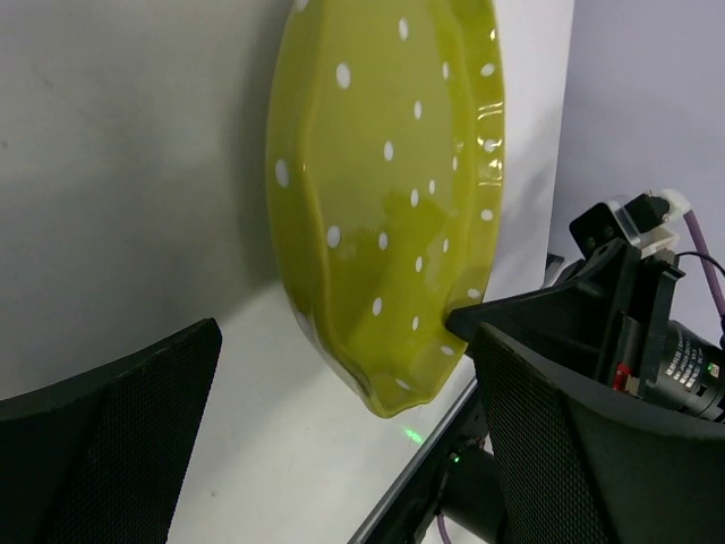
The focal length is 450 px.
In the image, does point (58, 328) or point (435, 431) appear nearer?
point (58, 328)

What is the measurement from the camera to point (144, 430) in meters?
0.100

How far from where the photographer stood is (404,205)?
0.207m

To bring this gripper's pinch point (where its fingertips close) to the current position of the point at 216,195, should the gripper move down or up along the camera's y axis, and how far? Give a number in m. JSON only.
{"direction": "up", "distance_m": 0.044}

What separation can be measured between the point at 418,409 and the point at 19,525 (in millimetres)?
272

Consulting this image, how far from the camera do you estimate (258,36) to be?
0.142 m

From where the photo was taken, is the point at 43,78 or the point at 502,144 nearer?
the point at 43,78

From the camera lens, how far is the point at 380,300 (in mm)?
204

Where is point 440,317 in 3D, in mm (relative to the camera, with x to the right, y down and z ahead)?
(43, 23, 241)

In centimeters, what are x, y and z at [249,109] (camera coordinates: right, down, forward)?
(-3.7, -5.5, 14.6)

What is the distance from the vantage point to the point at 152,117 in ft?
0.404

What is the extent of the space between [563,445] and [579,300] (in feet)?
0.608

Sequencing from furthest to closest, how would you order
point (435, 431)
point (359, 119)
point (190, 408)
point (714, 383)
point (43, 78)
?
point (435, 431), point (714, 383), point (359, 119), point (190, 408), point (43, 78)

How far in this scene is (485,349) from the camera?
0.132 meters

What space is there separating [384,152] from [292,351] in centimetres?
9.5

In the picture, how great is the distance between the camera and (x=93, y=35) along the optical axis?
0.107 meters

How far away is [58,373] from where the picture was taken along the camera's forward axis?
0.397 feet

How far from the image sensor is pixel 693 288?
0.449 m

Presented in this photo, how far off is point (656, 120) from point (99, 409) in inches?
18.25

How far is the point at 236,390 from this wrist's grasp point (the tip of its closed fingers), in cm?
5.7

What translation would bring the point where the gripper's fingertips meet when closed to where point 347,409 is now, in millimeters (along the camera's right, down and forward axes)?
(-1, 55, 91)

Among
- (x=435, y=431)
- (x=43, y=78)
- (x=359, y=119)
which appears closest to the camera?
(x=43, y=78)

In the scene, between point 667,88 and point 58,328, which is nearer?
point 58,328

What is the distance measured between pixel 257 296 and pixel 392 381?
0.239 feet

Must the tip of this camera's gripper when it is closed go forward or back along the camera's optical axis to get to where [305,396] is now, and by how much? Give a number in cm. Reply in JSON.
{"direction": "forward", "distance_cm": 6.0}

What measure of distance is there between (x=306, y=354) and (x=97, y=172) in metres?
0.115

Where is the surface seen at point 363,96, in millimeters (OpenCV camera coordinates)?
(1, -68, 170)
